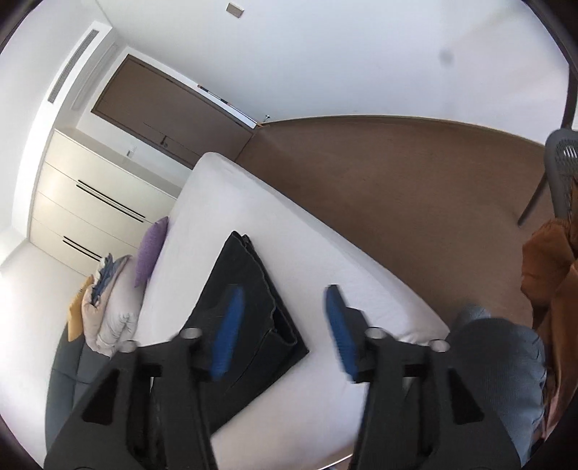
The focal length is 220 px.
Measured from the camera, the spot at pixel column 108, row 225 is 1984 millimetres away.
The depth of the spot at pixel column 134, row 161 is 2339 millimetres.
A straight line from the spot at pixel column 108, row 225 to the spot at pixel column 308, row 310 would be 2709 millimetres long.
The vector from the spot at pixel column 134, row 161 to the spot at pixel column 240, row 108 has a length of 1548 millimetres.
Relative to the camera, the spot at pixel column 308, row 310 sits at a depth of 224 millimetres.
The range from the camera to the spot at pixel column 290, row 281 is 264 millimetres.
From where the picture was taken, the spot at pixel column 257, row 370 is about 220 millimetres away.
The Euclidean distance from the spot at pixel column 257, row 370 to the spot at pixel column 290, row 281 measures 116 millimetres.
